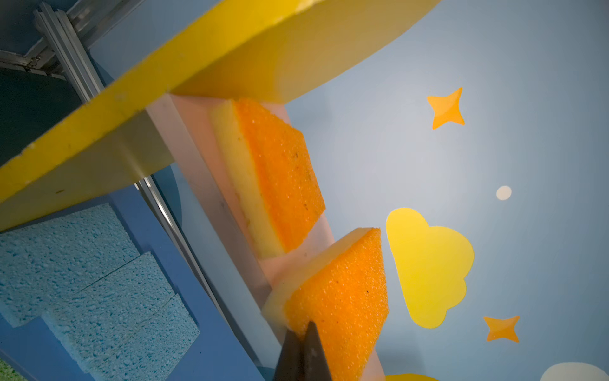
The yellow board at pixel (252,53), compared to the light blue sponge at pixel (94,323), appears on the right side in the image.
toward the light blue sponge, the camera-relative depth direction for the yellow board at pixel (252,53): farther
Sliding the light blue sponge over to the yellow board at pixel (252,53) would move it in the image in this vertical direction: up.
